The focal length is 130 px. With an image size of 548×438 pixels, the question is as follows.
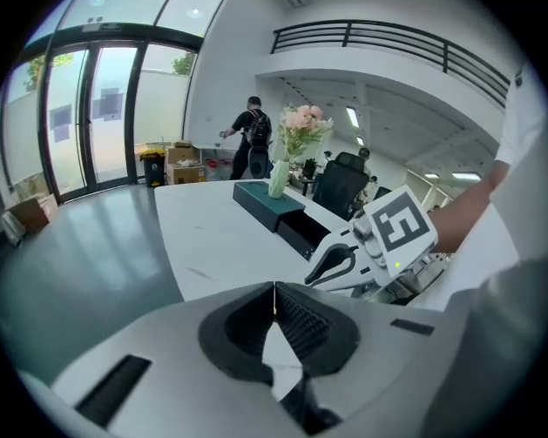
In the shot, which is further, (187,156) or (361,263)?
(187,156)

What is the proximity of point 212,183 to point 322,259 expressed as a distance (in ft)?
1.95

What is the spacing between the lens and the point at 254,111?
4.556 ft

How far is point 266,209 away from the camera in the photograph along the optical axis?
1.290 ft

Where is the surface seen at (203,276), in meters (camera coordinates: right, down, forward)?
(-0.135, 0.111, 0.224)

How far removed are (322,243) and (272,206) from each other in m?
0.21

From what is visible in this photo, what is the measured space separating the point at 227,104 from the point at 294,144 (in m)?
2.80

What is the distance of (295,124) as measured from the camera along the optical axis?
0.33 metres

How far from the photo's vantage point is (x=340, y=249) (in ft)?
0.64

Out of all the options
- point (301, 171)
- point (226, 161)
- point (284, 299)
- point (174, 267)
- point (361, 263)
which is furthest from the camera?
point (301, 171)

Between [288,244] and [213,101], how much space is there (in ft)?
9.56

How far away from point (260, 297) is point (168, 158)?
2.42 m

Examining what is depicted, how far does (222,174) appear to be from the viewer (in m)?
2.18

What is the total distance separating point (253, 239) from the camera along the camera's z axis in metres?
0.36

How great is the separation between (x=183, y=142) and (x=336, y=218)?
2483 millimetres

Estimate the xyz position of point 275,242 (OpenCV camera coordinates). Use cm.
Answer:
(0.5, 6.7, 36.7)

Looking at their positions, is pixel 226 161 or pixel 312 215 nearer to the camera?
pixel 312 215

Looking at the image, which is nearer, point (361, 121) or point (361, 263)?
point (361, 263)

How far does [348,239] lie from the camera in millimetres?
184

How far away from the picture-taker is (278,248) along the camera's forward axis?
348mm

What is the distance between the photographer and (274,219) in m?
0.38

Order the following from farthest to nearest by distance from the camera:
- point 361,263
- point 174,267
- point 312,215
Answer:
point 312,215, point 174,267, point 361,263

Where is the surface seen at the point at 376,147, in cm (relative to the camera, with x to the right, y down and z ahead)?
(354.3, -246.0, 350.3)
